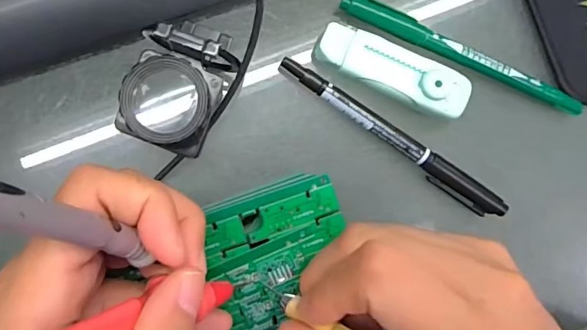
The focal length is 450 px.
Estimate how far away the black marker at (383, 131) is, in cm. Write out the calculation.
Edges: (281, 60), (502, 215)
True size across the line of sight ≈ 14.5 cm
Size in pixels = √((502 − 281)² + (215 − 60)²) = 270 px
Distance = focal length × true size ÷ size in pixels = 450 × 14.5 ÷ 270 = 24.2 cm
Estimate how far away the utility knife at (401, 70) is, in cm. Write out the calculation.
Edges: (318, 38), (467, 104)
True size across the line of sight ≈ 8.7 cm
Size in pixels = √((467 − 318)² + (104 − 38)²) = 163 px
Distance = focal length × true size ÷ size in pixels = 450 × 8.7 ÷ 163 = 24.0 cm
